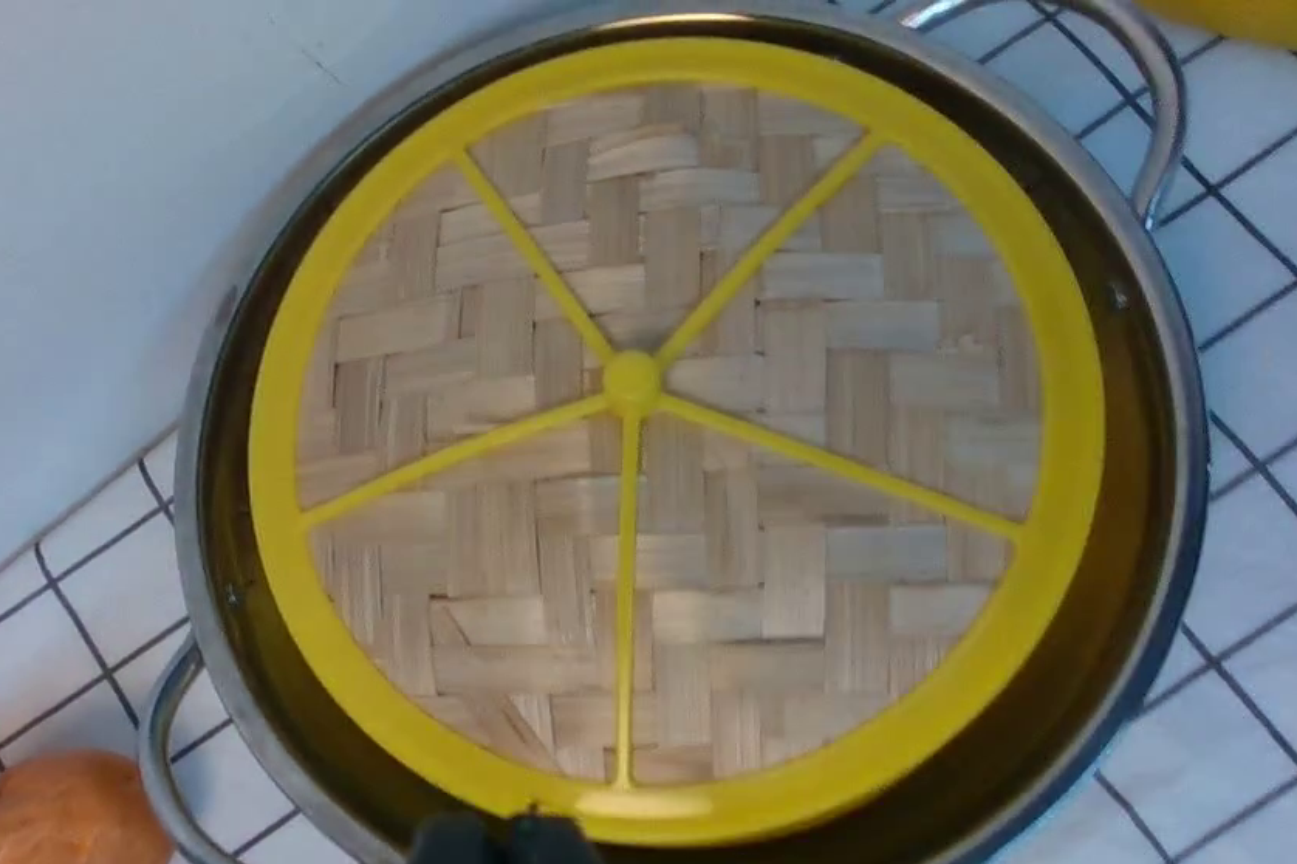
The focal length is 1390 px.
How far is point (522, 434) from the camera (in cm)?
35.2
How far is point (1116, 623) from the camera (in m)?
0.347
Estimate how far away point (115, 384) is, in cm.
47.4
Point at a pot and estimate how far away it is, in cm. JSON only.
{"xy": [790, 861], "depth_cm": 34.6}
